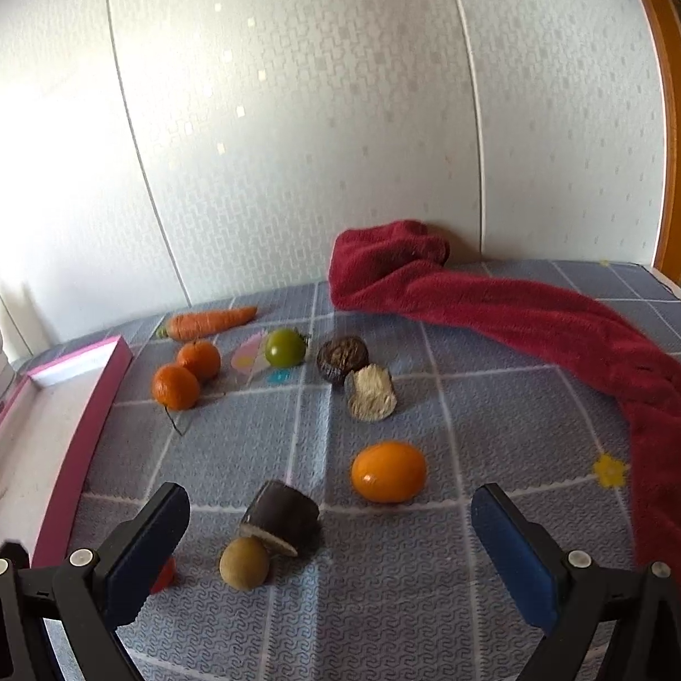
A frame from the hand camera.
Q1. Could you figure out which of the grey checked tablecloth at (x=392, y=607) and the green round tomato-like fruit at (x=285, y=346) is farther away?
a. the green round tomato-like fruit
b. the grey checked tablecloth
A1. a

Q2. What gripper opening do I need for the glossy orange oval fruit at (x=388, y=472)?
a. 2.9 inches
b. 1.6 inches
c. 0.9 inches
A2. b

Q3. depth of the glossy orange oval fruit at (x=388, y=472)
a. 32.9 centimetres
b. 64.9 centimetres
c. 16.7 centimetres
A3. c

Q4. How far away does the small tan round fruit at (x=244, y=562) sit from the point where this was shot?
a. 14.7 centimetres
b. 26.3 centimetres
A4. a

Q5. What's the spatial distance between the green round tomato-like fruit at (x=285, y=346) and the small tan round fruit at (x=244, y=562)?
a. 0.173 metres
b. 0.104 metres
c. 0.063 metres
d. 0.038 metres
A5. a

